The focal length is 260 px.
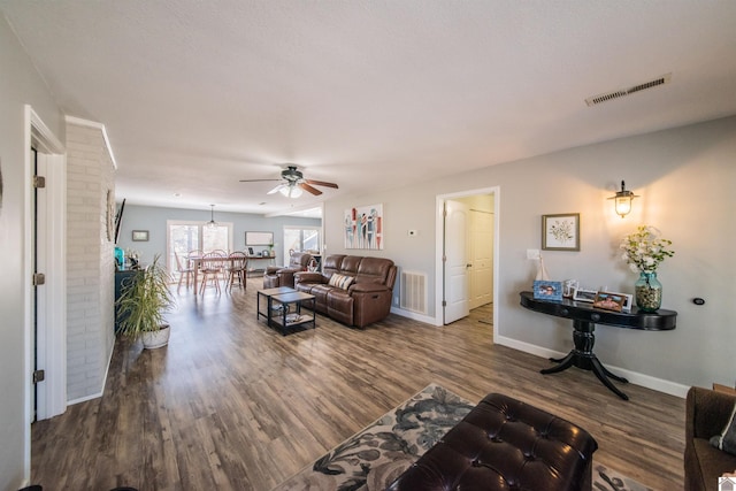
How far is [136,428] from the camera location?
189cm

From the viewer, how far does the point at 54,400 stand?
2010mm

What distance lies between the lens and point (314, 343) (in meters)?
3.48

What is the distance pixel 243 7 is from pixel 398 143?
1.81 m

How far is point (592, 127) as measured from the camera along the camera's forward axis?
2357mm

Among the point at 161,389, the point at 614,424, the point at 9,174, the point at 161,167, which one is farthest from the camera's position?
the point at 161,167

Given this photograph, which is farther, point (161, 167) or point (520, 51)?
point (161, 167)

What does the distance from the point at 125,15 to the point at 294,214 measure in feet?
27.9

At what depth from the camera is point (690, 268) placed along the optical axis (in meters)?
2.30

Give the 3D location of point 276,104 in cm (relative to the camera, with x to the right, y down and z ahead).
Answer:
(-69, -107, 200)

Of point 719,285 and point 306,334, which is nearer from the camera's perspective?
point 719,285

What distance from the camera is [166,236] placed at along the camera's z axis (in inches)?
315

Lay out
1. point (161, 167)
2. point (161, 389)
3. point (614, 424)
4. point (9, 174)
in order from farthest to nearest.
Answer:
point (161, 167), point (161, 389), point (614, 424), point (9, 174)

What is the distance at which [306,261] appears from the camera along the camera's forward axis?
22.4 feet

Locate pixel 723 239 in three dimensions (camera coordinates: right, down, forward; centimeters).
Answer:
(293, -5, 217)

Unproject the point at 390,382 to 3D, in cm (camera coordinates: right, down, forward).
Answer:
(22, 132, 254)

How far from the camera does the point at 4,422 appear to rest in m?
1.22

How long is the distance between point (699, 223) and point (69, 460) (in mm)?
4941

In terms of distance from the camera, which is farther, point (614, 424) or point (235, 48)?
point (614, 424)

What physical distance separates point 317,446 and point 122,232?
8.85m

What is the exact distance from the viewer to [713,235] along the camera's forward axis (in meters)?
2.21

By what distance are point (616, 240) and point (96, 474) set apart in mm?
4418

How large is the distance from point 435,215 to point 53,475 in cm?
436
